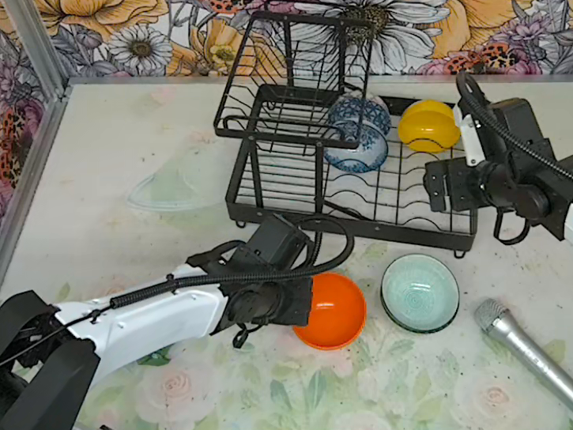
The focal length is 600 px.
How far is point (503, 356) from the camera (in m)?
0.877
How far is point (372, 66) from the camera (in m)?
1.269
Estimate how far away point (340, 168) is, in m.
1.077
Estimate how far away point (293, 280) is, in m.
0.811
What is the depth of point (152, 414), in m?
0.827
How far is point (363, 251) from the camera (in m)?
0.990
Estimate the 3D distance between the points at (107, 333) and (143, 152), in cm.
66.8
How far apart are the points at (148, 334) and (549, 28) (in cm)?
97.2
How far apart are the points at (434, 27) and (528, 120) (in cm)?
56.8
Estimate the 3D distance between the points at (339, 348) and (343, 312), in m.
0.050
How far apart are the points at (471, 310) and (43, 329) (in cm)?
64.0
